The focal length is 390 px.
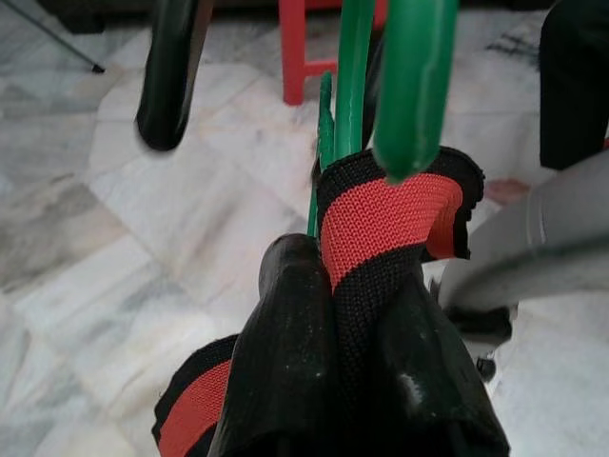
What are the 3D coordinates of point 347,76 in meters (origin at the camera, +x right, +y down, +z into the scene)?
(0.012, -0.044, 0.110)

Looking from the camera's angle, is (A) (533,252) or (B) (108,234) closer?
(A) (533,252)

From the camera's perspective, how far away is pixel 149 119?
118 mm

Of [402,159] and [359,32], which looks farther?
[359,32]

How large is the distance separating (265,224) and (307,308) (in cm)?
90.0

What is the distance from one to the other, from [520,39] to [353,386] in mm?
1489

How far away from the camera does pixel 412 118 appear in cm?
6.2

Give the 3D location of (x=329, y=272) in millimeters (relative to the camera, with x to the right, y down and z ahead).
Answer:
(4, 8, 68)

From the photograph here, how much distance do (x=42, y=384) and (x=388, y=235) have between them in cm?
100.7

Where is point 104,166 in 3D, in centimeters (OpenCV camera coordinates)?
(-57.6, -17.6, 108.5)

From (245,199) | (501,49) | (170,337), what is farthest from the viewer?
(501,49)

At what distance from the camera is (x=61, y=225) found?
1002mm

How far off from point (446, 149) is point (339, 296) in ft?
0.11

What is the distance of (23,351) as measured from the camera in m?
0.85

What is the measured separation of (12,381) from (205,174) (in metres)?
0.63

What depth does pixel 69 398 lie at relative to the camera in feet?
2.62

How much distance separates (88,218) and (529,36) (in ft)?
4.72

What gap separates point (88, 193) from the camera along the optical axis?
1044 mm

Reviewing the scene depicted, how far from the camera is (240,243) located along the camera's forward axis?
935 millimetres

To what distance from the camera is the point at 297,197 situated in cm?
98.4

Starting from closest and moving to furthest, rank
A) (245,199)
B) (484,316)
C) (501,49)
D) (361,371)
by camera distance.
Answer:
1. (361,371)
2. (484,316)
3. (245,199)
4. (501,49)

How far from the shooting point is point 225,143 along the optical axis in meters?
1.09

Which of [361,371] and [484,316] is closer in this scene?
[361,371]
